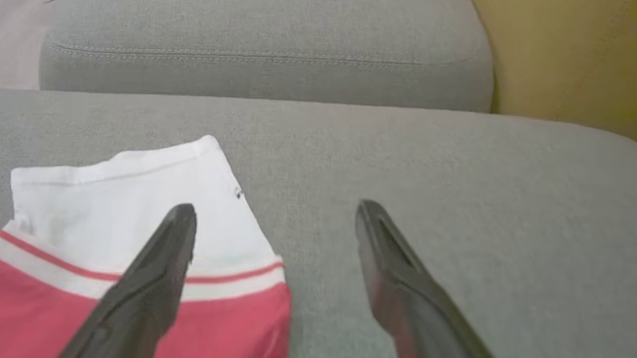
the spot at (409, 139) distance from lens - 30.9 cm
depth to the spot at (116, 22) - 42.7 cm
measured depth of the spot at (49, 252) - 19.1 cm
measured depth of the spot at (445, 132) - 32.3 cm
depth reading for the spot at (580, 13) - 39.7 cm
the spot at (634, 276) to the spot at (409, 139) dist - 15.7 cm
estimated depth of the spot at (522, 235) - 25.4 cm
